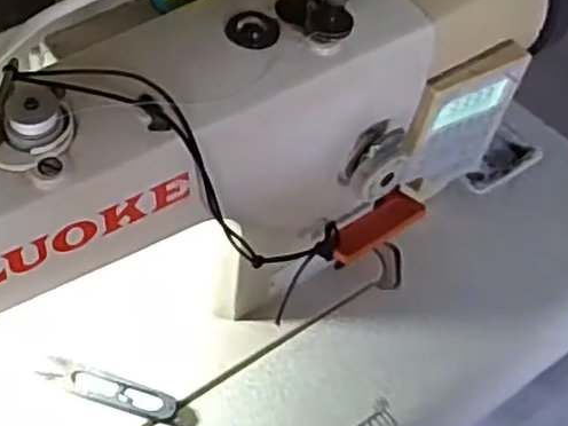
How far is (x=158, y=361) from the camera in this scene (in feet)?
1.745

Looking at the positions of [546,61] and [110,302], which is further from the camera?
[546,61]

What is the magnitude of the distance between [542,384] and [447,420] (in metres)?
0.285

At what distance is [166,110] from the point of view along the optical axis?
0.374 meters

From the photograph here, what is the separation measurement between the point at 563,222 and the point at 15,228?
459 millimetres

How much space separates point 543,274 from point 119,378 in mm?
326

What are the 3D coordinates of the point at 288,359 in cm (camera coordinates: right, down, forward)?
(0.0, 10.2, 55.0)

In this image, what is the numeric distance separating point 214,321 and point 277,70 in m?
0.218

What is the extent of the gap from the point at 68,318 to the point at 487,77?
32.5 cm

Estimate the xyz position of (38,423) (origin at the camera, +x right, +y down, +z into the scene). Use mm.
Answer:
(-163, 141, 493)

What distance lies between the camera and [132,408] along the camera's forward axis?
505 millimetres

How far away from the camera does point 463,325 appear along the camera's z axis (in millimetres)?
599

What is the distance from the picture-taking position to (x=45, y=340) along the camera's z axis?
20.65 inches

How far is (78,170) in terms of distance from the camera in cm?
34.8

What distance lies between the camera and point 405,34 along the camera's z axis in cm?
44.4

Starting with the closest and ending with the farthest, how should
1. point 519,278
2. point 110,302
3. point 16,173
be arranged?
point 16,173
point 110,302
point 519,278

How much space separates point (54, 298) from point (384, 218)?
242 mm

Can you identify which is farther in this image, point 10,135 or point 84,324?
point 84,324

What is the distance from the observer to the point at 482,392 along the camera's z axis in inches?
22.16

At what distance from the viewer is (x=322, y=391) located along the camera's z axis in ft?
1.775

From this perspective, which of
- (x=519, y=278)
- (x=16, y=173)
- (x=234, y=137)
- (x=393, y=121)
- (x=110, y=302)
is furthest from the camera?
(x=519, y=278)

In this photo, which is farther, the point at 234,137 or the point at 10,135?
the point at 234,137

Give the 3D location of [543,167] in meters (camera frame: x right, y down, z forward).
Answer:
(0.211, -0.040, 0.689)
